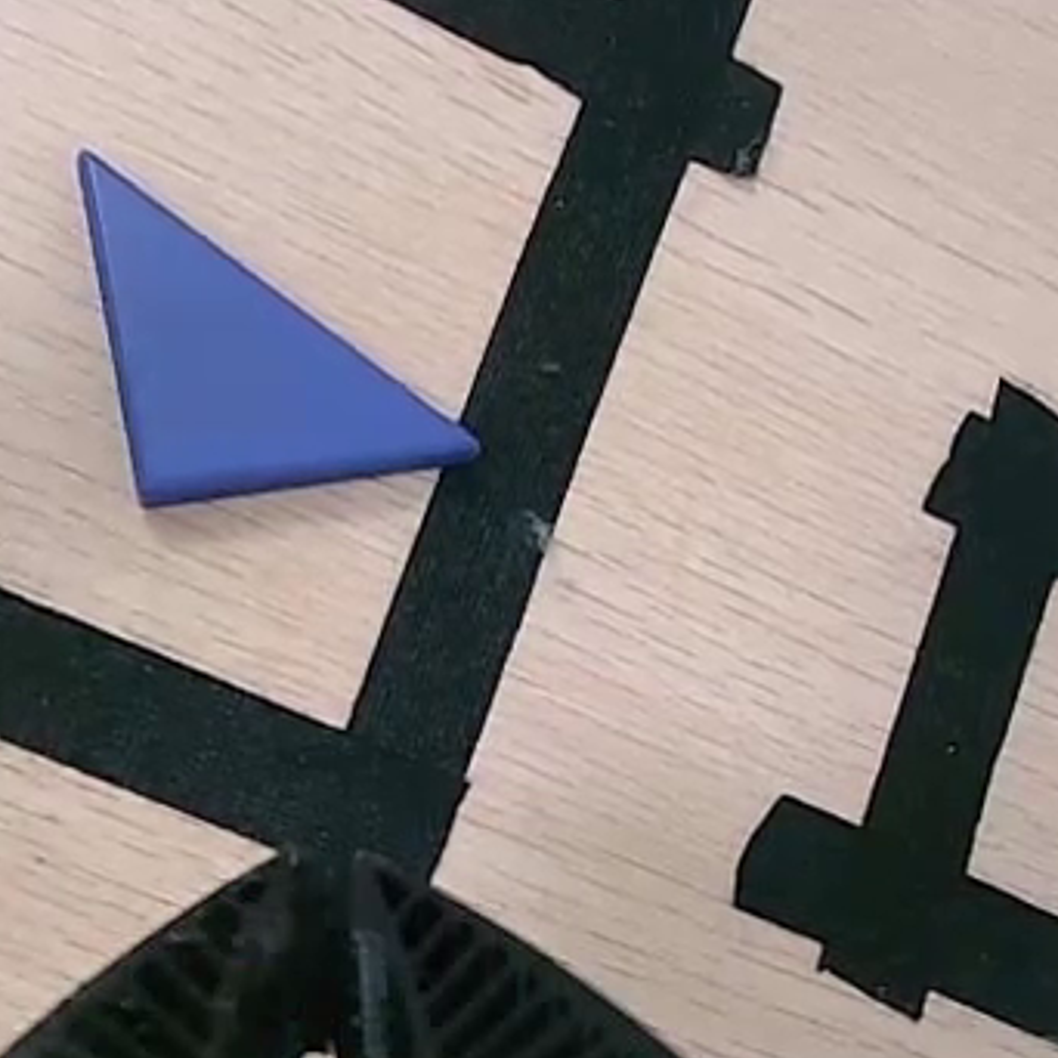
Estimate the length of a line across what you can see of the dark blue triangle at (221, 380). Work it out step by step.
Real span ≈ 3.4 cm
Edges: (137, 493), (283, 297)
Span in pixels = √((283 − 137)² + (493 − 297)²) = 244 px
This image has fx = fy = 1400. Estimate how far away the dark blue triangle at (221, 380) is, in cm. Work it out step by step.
Distance = focal length × real span ÷ span in pixels = 1400 × 3.4 ÷ 244 = 19.5 cm
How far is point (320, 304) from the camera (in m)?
0.201
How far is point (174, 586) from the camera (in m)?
0.192
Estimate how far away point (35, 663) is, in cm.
18.8
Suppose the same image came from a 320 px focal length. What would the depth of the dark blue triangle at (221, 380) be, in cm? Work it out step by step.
Distance = focal length × real span ÷ span in pixels = 320 × 3.4 ÷ 244 = 4.5 cm
